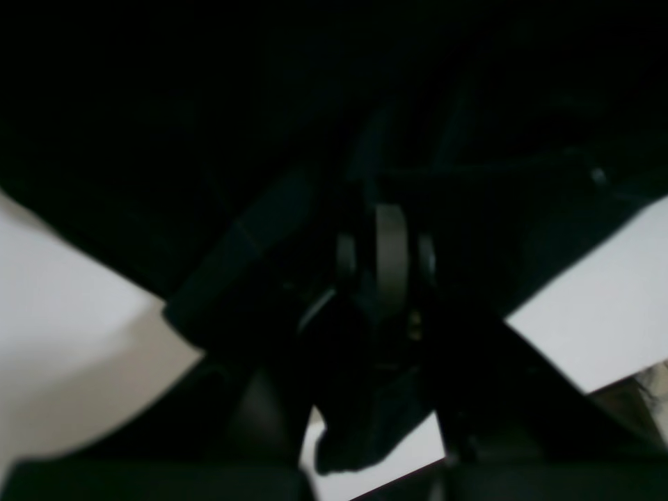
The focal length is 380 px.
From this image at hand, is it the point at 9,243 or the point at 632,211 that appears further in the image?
the point at 9,243

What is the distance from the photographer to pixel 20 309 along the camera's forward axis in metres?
0.209

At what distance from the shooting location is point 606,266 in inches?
5.70

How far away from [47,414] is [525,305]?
0.266 m

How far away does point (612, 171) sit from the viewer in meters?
0.119

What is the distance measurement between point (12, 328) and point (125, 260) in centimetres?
9.5

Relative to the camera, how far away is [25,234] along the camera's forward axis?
7.55 inches

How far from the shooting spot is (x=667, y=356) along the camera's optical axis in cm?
15.3

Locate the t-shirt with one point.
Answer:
(538, 222)

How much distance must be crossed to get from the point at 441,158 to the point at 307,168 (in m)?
0.047

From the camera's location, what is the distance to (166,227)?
160mm

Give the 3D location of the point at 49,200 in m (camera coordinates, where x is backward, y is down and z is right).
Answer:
(-0.174, -0.021, -0.119)

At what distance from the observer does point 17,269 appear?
0.200 m

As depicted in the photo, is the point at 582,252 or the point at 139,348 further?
the point at 139,348

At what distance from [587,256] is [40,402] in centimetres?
29.4

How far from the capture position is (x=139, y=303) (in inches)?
7.53

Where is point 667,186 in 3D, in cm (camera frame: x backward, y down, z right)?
(-11.9, -2.3, 11.8)
